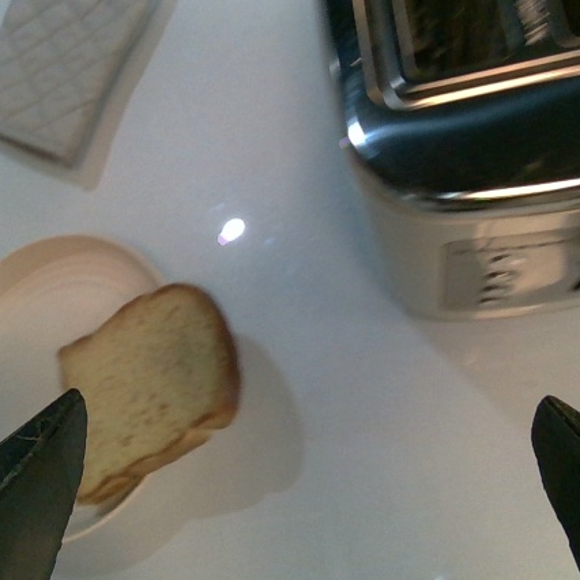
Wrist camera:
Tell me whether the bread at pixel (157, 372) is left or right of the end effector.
Left.

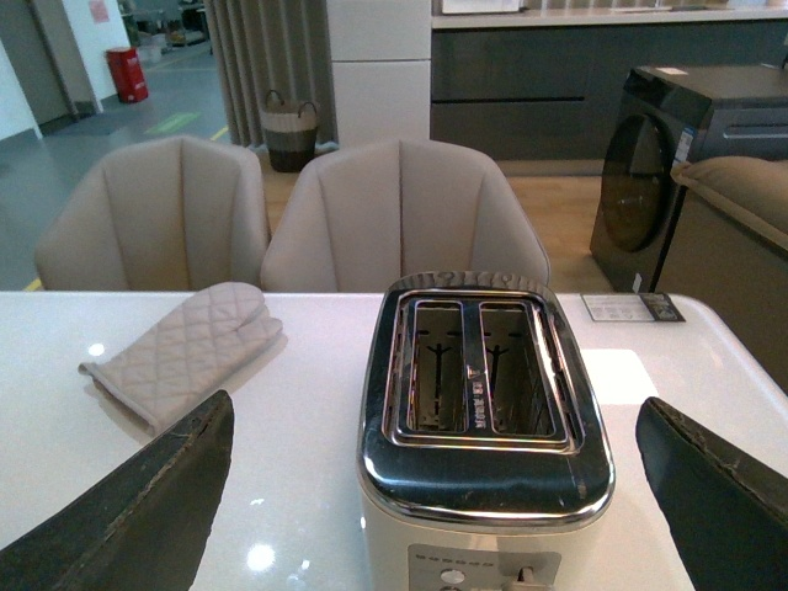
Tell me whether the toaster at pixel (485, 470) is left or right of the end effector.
Right.

